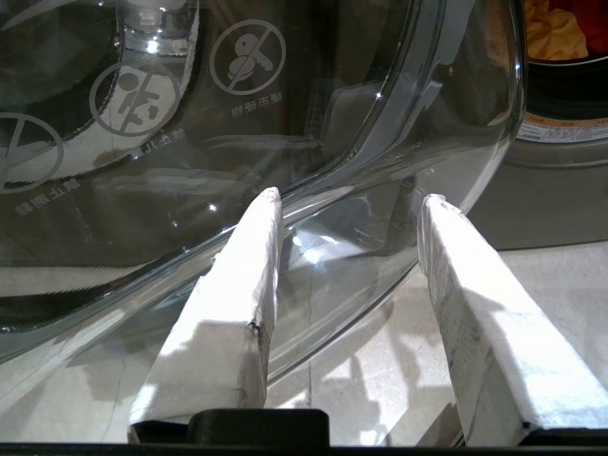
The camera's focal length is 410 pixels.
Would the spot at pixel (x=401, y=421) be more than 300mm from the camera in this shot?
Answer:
yes
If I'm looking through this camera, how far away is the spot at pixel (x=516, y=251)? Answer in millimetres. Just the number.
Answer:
860
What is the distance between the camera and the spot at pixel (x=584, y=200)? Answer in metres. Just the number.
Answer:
0.705
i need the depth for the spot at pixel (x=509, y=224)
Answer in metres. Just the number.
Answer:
0.753
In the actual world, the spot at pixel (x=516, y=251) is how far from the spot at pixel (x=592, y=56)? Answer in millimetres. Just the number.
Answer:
394
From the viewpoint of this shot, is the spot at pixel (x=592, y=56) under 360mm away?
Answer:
no
